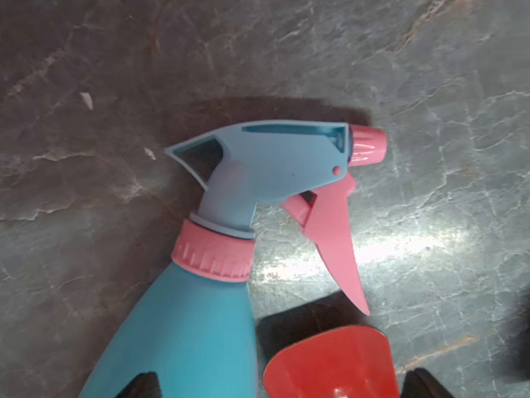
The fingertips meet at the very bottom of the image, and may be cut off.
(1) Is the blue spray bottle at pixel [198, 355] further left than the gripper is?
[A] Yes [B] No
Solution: A
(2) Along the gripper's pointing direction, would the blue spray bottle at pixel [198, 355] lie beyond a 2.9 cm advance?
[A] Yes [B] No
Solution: B
